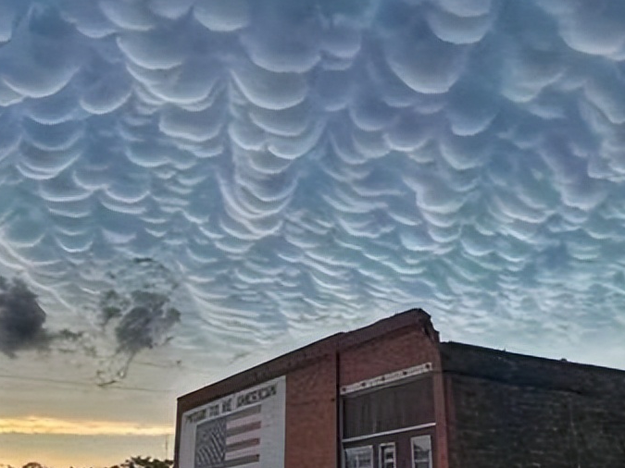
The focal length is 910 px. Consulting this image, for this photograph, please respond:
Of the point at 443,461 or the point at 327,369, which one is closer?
the point at 443,461

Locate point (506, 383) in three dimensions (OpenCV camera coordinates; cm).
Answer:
(421, 325, 1980)

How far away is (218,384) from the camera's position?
91.3ft

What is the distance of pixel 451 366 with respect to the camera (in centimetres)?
1904

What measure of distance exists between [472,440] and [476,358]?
1727mm

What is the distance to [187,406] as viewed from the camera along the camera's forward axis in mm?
29761

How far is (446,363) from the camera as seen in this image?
1898 centimetres

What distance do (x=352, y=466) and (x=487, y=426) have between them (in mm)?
3485

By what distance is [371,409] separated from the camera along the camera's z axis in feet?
67.5

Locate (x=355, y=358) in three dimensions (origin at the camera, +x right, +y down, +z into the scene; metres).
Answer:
(1.00, 2.93, 21.44)

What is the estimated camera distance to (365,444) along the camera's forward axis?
20576 millimetres

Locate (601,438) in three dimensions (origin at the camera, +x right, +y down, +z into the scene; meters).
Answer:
(6.71, 4.77, 21.17)

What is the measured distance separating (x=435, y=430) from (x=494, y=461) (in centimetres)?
147

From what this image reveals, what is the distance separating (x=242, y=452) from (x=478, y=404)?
9.03 metres

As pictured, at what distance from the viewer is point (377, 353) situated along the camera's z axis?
20.7 metres

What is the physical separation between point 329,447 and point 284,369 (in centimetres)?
304

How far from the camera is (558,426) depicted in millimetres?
20514

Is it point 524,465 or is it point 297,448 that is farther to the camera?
point 297,448

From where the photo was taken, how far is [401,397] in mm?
19793

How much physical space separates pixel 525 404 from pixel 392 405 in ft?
9.60
